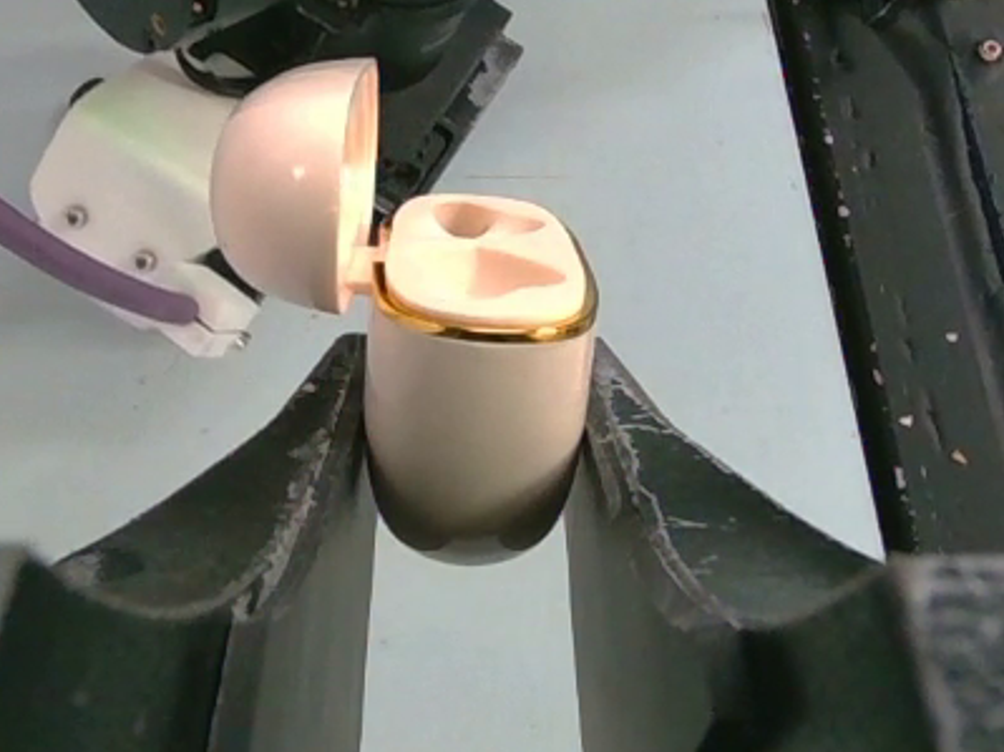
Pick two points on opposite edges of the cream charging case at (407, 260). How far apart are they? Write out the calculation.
True size ≈ 5.0 cm
Opposite edges: (291, 71), (559, 508)
Size in the image = √((559 - 291)² + (508 - 71)²) = 513 px
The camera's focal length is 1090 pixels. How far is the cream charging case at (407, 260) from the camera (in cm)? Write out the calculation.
Distance from the camera = focal length × true size / size in the image = 1090 × 5.0 / 513 = 10.6 cm
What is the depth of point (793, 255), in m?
0.413
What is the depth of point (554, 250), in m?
0.111
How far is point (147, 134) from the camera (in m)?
0.261
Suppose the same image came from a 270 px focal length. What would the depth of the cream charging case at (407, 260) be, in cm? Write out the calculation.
Distance from the camera = focal length × true size / size in the image = 270 × 5.0 / 513 = 2.6 cm
